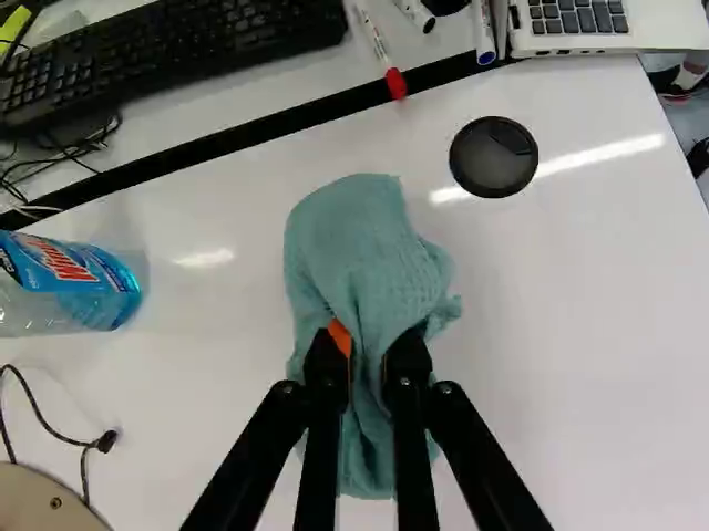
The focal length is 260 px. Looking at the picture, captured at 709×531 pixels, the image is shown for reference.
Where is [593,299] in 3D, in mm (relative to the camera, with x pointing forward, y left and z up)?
(259, -227, -23)

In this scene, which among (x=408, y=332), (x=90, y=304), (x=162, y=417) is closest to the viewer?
(x=408, y=332)

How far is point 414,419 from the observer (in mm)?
107

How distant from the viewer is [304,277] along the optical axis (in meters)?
0.149

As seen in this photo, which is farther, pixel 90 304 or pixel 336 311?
pixel 90 304

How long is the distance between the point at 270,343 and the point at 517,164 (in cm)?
32.2

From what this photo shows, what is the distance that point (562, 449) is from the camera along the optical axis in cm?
24.8

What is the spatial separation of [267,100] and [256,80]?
0.030m

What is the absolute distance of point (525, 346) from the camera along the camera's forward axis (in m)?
0.260

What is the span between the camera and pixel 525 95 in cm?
28.2

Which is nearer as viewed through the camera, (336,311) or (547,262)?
(336,311)

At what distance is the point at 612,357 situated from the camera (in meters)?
0.252

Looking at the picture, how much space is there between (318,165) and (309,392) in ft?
0.821

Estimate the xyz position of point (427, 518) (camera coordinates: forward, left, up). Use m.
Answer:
(0.078, -0.019, -0.072)

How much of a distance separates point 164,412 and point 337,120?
14.80 inches

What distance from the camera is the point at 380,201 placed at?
0.485 ft

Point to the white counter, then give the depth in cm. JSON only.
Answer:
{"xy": [598, 343], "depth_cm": 25.4}

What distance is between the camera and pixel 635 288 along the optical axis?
0.838 feet
